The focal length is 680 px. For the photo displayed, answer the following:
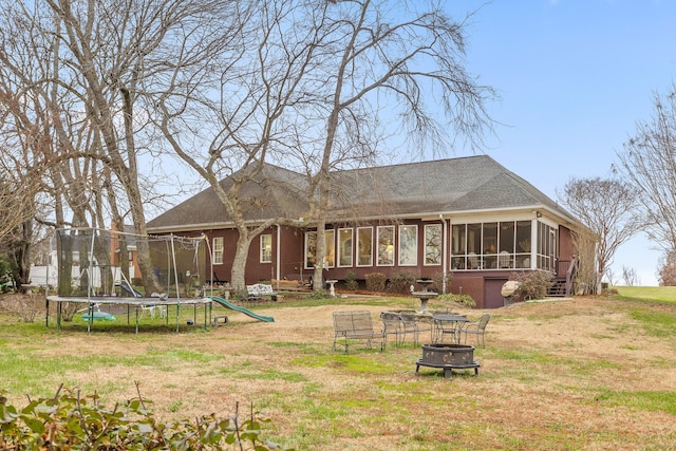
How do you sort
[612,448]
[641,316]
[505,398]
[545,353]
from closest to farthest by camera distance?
1. [612,448]
2. [505,398]
3. [545,353]
4. [641,316]

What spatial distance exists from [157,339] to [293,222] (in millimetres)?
14068

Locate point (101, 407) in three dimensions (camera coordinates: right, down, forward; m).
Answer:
(-1.03, 0.79, 2.94)

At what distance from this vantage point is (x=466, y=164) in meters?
34.6

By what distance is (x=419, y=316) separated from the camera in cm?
2012

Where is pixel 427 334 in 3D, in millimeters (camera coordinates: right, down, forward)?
(2283, 2783, 17281)

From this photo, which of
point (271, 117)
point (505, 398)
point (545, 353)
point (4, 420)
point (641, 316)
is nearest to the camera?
point (4, 420)

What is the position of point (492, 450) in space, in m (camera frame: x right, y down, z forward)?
(1.48, 2.16, 6.47)

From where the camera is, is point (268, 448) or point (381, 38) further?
point (381, 38)

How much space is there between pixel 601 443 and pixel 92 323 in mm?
15313

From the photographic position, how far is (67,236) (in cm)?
1758

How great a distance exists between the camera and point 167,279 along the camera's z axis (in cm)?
2066

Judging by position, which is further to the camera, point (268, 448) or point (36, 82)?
point (36, 82)

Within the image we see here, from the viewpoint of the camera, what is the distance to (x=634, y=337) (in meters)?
17.5

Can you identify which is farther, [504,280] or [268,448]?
[504,280]

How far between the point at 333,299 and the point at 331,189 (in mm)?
4939

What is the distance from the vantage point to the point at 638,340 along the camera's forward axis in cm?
1694

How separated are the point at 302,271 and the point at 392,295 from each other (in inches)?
233

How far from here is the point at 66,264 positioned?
1780cm

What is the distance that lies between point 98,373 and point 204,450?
8.31 metres

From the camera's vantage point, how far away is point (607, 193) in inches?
1463

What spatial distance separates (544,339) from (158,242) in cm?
1292

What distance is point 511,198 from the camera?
28656 mm
